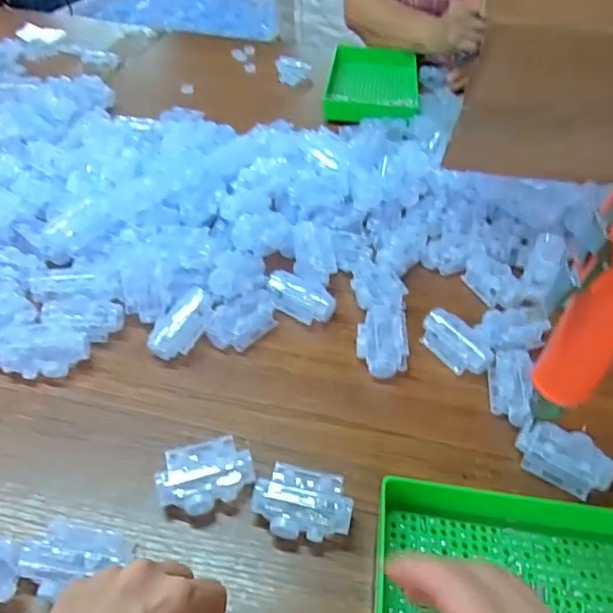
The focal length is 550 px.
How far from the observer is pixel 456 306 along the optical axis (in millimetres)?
571

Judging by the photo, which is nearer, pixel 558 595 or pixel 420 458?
pixel 558 595

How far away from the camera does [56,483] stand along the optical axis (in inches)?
15.96

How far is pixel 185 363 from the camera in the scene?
49.7 centimetres

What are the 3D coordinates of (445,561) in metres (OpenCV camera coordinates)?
(0.061, 0.112, 0.239)

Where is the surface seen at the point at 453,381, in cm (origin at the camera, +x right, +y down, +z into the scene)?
(13.2, 6.8, 49.3)

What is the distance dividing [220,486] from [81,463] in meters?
0.113

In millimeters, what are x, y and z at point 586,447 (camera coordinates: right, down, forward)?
(219, 110, 427)

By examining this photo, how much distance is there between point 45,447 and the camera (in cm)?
42.5

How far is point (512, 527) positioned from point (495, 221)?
1.227 feet

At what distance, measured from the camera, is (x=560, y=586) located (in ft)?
1.171

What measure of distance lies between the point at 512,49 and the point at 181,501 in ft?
1.477

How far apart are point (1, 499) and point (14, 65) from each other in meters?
0.807

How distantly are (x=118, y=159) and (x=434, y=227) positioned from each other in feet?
1.207

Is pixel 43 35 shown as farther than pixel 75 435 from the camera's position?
Yes

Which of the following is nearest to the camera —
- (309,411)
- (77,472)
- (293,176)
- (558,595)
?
(558,595)

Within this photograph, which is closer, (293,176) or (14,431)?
(14,431)

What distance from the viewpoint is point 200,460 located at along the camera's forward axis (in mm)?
398

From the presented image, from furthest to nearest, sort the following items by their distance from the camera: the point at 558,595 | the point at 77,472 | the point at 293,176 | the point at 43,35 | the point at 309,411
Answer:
the point at 43,35
the point at 293,176
the point at 309,411
the point at 77,472
the point at 558,595

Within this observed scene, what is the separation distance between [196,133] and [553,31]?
40.2 cm

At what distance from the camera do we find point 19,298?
1.682 feet

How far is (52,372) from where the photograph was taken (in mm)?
465

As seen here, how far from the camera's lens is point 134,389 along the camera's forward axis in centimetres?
47.3
